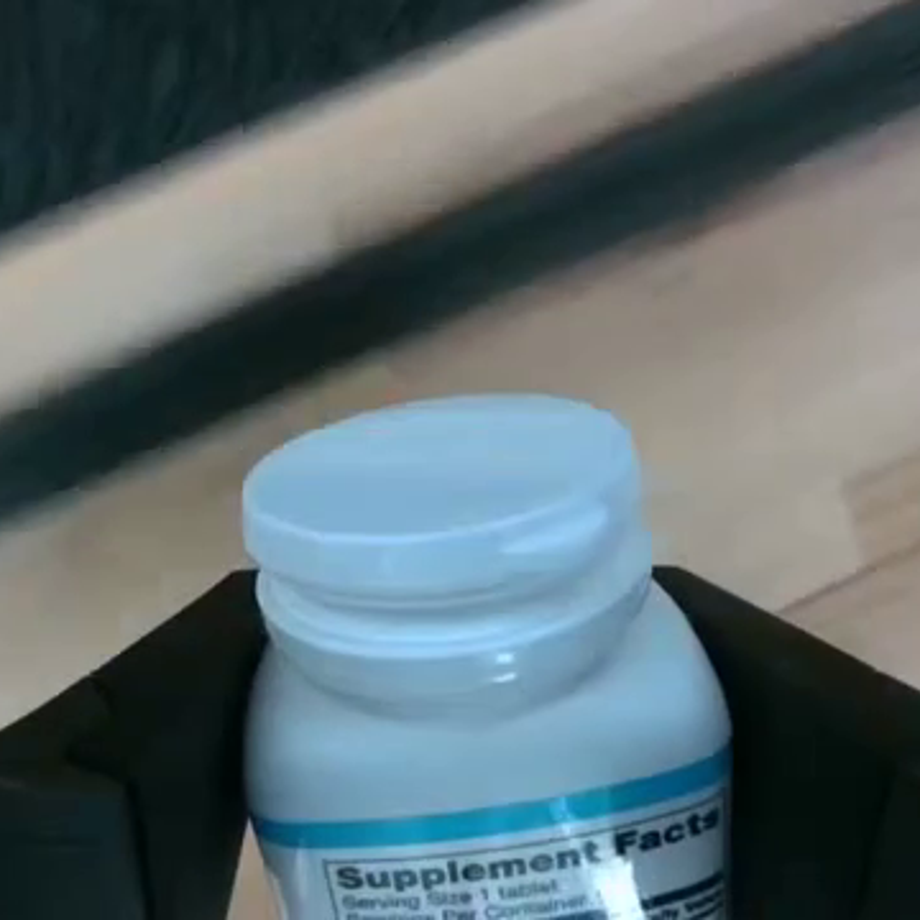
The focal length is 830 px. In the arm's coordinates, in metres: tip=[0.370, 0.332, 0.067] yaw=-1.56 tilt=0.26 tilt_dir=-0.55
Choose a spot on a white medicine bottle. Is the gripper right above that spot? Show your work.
White medicine bottle: pixel (486, 727)
Where the gripper would land: (449, 613)
Error right in the picture ≈ -0.005 m (measured in the arm's xy plane; from this camera angle, the point appears right of the landing spot)
Error up in the picture ≈ 0.001 m
Picture right, in the arm's axes = (cos(yaw), sin(yaw)) = (cos(-1.56), sin(-1.56)) = (0.011, -1.000)
Picture up, in the arm's axes = (-sin(yaw), cos(yaw)) = (1.000, 0.011)
Move = error right × picture right + error up × picture up = -0.005 × (0.011, -1.000) + 0.001 × (1.000, 0.011) = (0.001, 0.005) m
Target = tip + move = (0.370, 0.332) + (0.001, 0.005) = (0.371, 0.337) m
Length of the move = √(0.001² + 0.005²) = 0.005 m
Lined up (within 0.02 m)? 0.005 < 0.02, so yes
